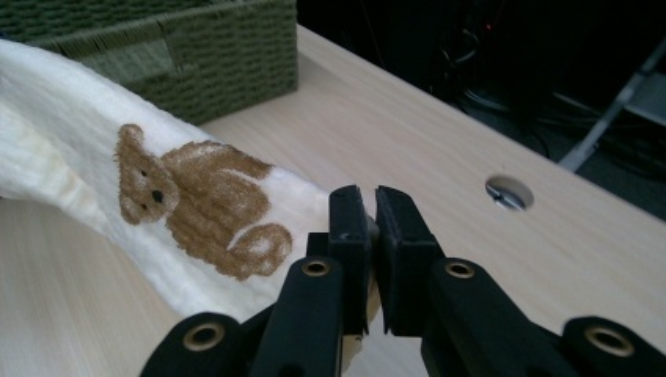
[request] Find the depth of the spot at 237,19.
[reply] 35.6 centimetres
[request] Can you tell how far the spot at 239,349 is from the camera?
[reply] 5.4 centimetres
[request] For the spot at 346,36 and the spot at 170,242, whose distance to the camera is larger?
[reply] the spot at 346,36
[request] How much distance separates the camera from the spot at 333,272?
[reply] 6.8 centimetres
